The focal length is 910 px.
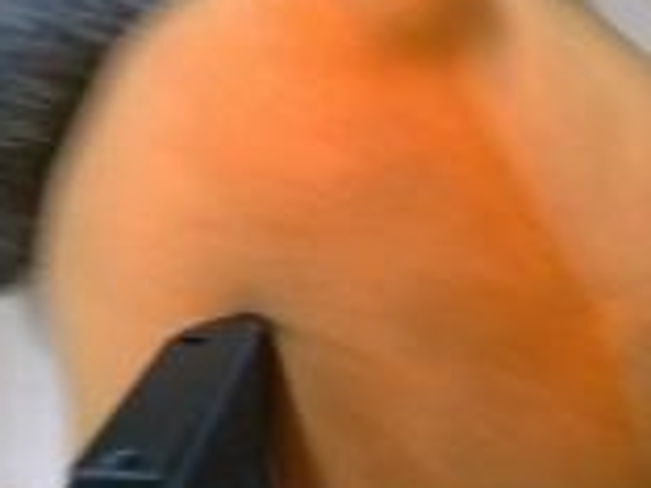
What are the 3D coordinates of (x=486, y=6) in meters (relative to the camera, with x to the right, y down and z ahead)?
(0.019, -0.027, 0.105)

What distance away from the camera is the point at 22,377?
0.745 ft

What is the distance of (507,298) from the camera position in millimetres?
91

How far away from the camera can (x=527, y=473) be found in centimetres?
9.0

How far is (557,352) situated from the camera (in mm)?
91

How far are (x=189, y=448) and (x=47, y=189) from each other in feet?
0.29

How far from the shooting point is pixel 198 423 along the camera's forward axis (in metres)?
0.07

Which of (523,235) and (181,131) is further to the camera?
(181,131)

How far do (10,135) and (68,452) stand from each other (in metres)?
0.10

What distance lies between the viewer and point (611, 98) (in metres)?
0.10

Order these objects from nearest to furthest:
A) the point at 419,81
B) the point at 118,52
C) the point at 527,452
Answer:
the point at 527,452 → the point at 419,81 → the point at 118,52

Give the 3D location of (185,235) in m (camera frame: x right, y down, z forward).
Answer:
(-0.015, -0.001, 0.100)

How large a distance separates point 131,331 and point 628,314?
57 millimetres

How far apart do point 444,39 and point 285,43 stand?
2.0 cm

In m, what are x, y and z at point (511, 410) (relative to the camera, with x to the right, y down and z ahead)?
(0.019, 0.017, 0.091)

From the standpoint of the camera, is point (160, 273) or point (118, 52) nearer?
point (160, 273)

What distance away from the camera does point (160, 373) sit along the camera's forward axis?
0.09 metres

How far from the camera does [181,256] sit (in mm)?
100

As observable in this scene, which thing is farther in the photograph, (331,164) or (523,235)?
(331,164)

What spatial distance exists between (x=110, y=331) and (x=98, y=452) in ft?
0.14

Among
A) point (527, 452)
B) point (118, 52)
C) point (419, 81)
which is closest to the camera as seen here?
point (527, 452)

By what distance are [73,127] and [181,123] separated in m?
0.03

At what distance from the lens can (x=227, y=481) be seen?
0.265 ft
